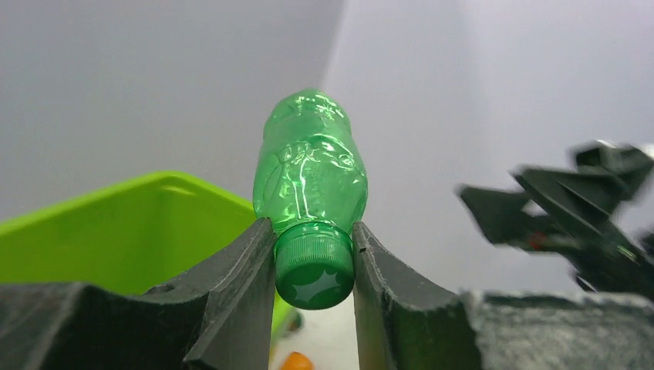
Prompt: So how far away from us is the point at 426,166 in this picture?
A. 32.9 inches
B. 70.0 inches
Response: A

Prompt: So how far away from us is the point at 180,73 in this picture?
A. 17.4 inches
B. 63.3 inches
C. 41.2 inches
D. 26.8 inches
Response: D

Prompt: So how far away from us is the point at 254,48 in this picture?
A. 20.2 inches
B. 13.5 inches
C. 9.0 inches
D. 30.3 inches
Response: D

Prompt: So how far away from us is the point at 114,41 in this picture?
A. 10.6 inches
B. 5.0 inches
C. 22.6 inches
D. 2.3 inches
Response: C

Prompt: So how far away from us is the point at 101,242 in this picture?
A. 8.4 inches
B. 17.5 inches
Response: B

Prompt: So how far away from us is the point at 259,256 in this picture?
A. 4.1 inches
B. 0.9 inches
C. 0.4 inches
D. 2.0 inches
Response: A

